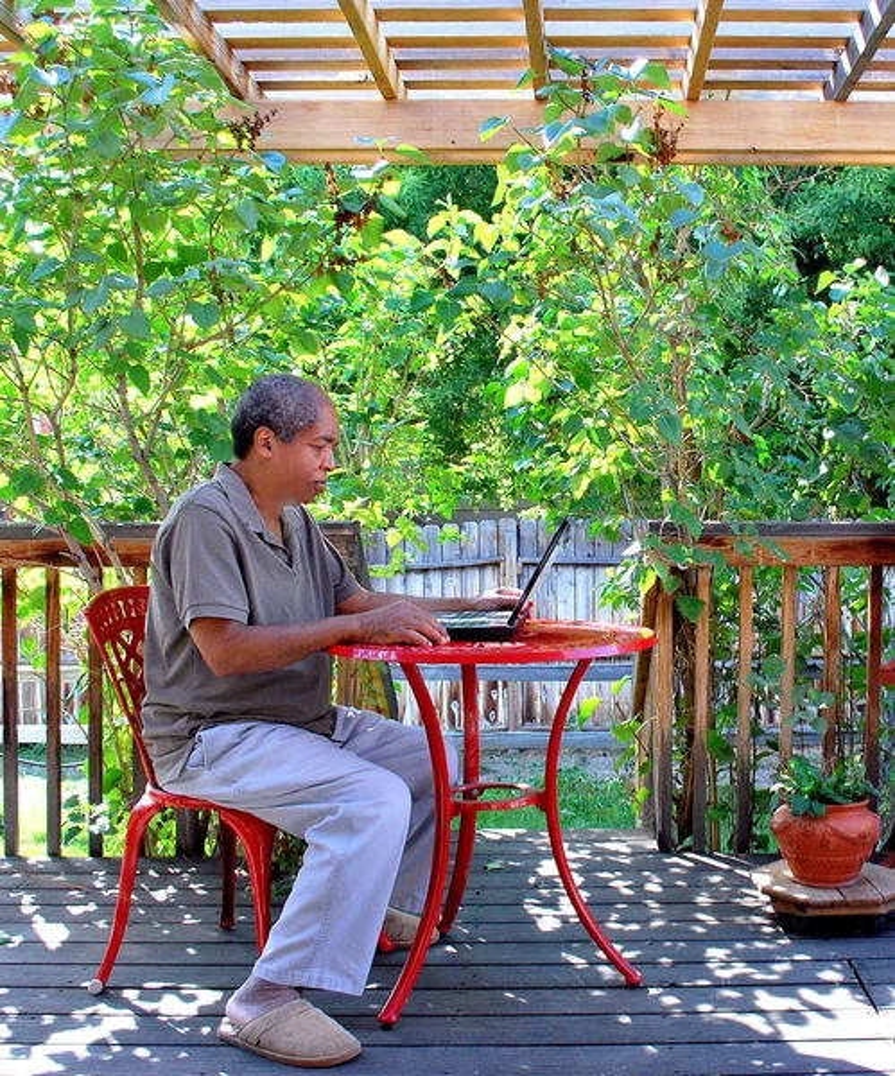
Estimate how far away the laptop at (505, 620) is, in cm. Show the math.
Edge pixels: (442, 623), (570, 518)
True size ~ 35.7 cm
Apparent size = sqrt((570 - 442)**2 + (623 - 518)**2) = 166 px
Focal length ~ 1300 px
Depth = focal length * true size / apparent size = 1300 * 35.7 / 166 = 279.6 cm
